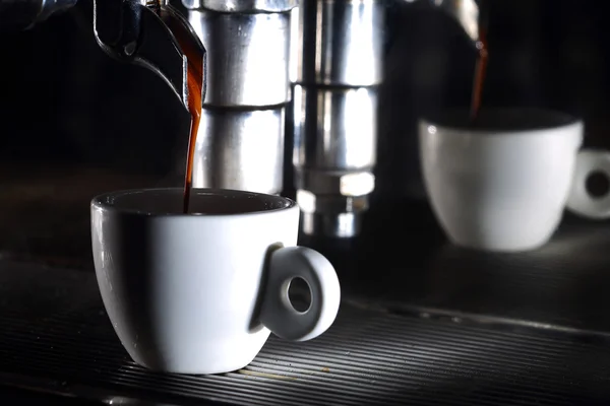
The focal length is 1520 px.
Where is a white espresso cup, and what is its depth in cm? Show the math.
Location: (204, 276)
Endpoints: (95, 258), (339, 298)
Apparent size = sqrt((339 - 95)**2 + (298 - 258)**2) = 247 px
Physical size ~ 7.5 cm
Depth = focal length * physical size / apparent size = 1520 * 7.5 / 247 = 46.2 cm
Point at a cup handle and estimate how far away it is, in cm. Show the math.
Location: (317, 286)
Endpoints: (297, 340), (302, 247)
Apparent size = sqrt((302 - 297)**2 + (340 - 247)**2) = 93 px
Physical size ~ 2.9 cm
Depth = focal length * physical size / apparent size = 1520 * 2.9 / 93 = 47.4 cm
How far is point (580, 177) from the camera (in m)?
0.68
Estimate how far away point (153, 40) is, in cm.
46.5
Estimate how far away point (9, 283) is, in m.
0.55
